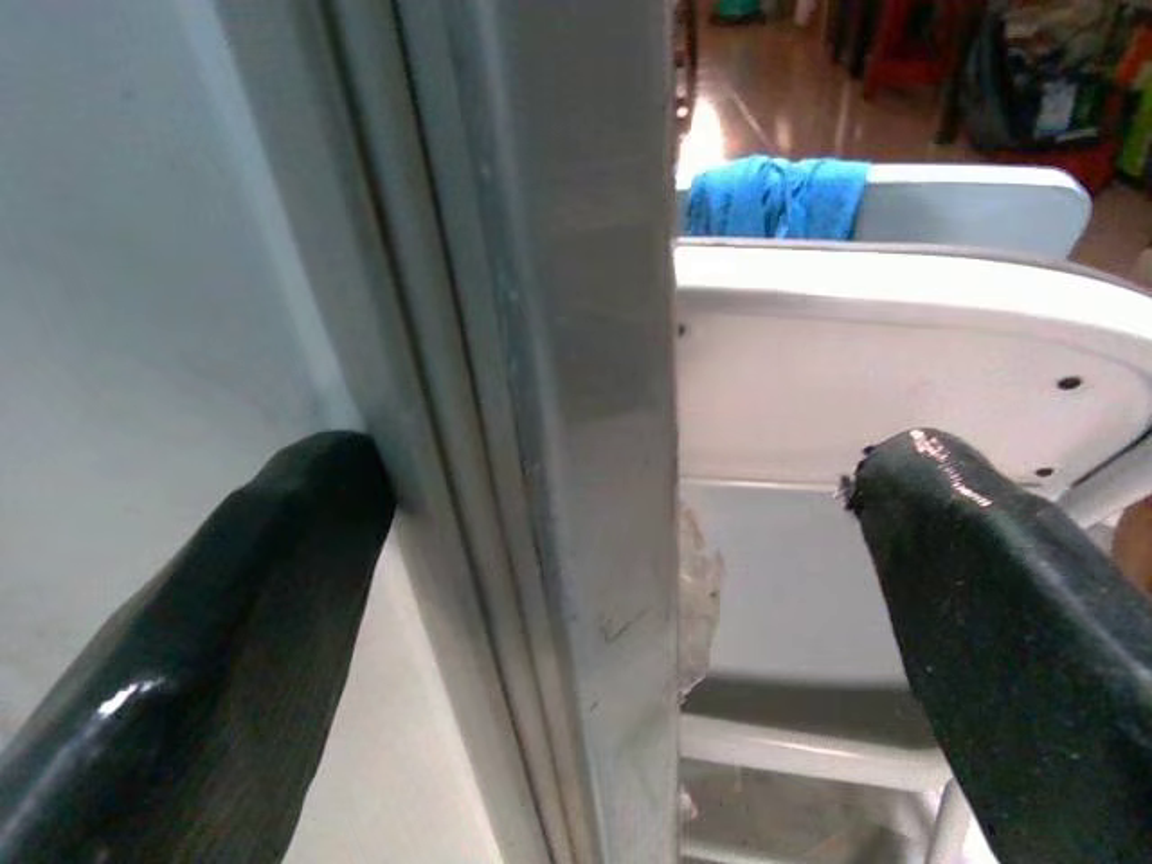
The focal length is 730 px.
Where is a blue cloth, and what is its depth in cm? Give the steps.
Pixel: (758, 197)
Edge pixels: (691, 195), (860, 200)
Apparent size = √((860 - 691)² + (200 - 195)²) = 169 px
Actual size ≈ 12.5 cm
Depth = focal length · actual size / apparent size = 730 · 12.5 / 169 = 54.0 cm
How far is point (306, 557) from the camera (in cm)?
7.4
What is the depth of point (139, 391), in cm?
9.3
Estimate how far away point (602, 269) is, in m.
0.08
